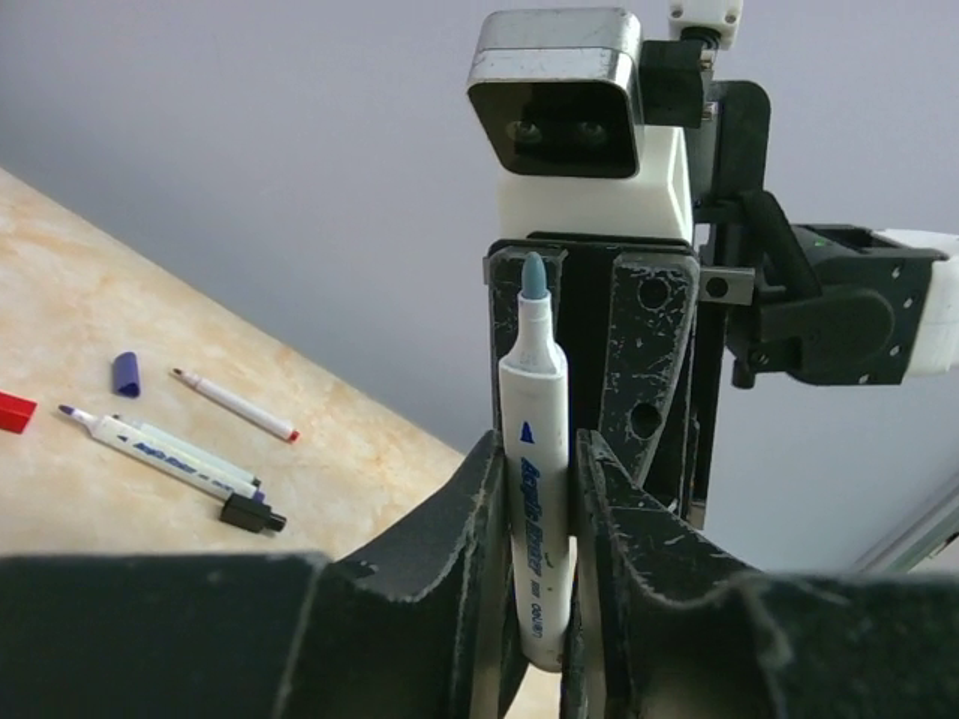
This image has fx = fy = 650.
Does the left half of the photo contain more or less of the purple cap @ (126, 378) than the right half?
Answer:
More.
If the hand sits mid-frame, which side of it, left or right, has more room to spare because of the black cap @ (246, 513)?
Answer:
Right.
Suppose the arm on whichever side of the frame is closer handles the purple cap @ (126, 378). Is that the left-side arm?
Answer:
Yes.
